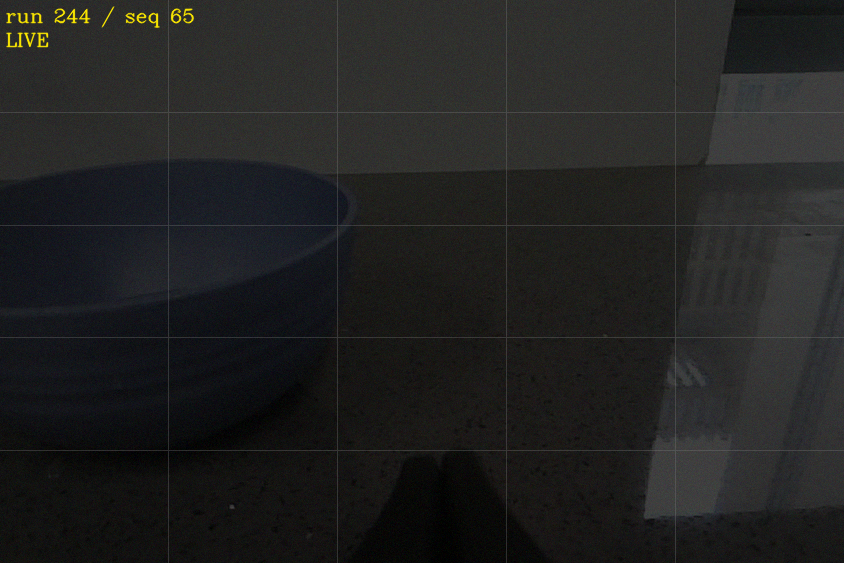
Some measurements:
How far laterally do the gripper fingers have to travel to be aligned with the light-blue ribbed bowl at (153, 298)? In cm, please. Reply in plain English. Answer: About 7.3 cm left, I think.
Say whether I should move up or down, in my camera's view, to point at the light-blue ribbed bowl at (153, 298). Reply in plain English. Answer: Direction: up.
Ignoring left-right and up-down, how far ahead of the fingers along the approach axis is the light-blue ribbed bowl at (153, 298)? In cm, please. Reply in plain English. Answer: Around 6.6 cm forward.
